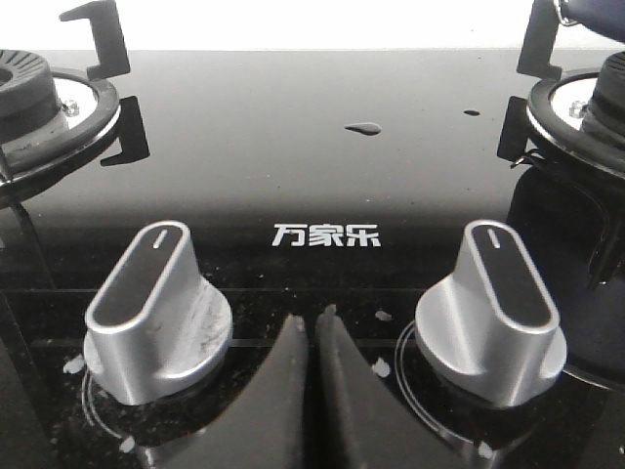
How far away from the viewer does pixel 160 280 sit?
0.126 metres

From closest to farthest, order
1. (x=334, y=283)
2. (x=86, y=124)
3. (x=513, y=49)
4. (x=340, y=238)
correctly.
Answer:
(x=334, y=283), (x=340, y=238), (x=86, y=124), (x=513, y=49)

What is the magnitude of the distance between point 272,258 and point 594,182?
17.1cm

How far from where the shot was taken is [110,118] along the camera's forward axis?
0.295 meters

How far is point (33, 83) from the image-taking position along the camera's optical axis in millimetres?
268

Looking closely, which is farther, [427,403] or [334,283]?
[334,283]

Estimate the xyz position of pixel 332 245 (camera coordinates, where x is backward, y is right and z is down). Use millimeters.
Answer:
(-202, 8, 14)

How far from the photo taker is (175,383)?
0.127 meters

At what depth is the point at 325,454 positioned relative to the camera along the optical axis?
0.077m

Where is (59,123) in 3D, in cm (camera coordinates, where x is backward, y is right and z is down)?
(-28.3, -14.9, -5.2)

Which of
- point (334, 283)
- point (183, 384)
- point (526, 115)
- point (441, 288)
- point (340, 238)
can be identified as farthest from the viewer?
point (526, 115)

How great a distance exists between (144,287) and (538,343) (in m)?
0.099

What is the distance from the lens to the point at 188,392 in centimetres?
14.4

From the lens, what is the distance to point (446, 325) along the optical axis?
0.139m

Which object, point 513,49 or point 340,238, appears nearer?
point 340,238

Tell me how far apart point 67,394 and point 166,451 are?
0.038 m

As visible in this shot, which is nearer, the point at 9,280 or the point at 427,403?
the point at 427,403

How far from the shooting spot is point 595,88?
296mm

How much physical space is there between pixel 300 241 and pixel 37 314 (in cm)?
10.1

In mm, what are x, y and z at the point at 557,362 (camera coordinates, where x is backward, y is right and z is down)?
(-131, 66, 41)

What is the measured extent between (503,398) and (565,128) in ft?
0.661

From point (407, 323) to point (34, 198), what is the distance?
0.185 m

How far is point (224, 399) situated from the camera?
0.466 feet
